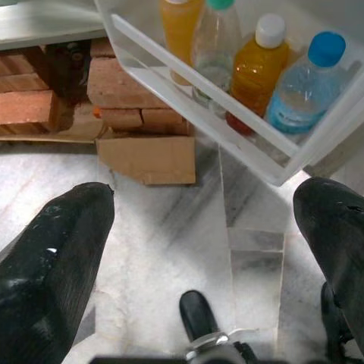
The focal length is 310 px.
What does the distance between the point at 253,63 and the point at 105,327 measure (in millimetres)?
619

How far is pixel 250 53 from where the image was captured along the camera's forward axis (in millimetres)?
341

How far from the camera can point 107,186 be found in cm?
10.3

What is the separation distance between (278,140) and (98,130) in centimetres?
56.1

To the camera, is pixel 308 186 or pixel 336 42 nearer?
pixel 308 186

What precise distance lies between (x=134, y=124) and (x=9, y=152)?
1.192 feet

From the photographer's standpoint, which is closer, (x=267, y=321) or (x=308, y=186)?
(x=308, y=186)

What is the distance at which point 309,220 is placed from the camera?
0.090 meters

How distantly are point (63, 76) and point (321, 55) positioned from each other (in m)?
0.730

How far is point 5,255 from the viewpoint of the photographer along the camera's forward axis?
62 mm

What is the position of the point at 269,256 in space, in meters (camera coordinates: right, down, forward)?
(0.197, 0.169, 0.695)

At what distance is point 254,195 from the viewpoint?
0.738 metres

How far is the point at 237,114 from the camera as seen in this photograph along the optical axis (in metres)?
0.340

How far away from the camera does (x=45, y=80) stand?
774 millimetres

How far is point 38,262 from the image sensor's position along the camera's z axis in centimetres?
5.9

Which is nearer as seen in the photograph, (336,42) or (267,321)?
(336,42)

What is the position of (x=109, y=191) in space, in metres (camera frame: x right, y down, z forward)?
(-0.024, 0.003, 0.102)
